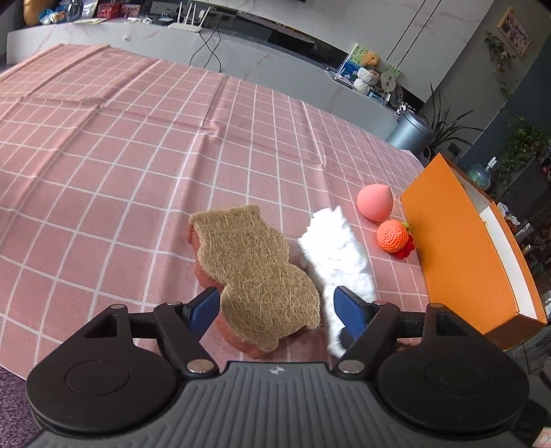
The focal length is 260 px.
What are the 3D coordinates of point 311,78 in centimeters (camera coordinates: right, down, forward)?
(20.6, -90.2, 131.7)

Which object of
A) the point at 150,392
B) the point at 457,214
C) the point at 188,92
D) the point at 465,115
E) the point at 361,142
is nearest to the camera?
the point at 150,392

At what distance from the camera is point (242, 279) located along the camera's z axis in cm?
17.7

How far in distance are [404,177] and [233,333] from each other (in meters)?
0.51

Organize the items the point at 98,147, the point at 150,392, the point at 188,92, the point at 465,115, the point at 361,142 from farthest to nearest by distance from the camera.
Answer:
1. the point at 465,115
2. the point at 361,142
3. the point at 188,92
4. the point at 98,147
5. the point at 150,392

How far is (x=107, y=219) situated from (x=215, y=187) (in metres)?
0.12

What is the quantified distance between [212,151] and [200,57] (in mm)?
1307

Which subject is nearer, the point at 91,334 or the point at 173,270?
the point at 91,334

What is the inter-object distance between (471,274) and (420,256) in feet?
0.33

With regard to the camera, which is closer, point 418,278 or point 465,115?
point 418,278

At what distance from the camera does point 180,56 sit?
1161 millimetres

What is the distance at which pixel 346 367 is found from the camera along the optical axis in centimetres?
6.0

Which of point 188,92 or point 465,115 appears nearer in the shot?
point 188,92

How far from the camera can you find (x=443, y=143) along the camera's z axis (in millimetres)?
1878

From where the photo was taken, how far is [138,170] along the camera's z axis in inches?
9.36

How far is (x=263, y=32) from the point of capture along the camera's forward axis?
1284mm

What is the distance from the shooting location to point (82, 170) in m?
0.21

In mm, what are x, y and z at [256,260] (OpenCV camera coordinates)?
(-15, 22, 191)

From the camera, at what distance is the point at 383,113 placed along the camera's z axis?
1470 millimetres

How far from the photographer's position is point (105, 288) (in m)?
0.16

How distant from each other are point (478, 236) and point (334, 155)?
10.69 inches

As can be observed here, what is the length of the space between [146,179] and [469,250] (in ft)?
1.26

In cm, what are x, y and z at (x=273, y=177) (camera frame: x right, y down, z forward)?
(-0.4, -6.7, 31.6)
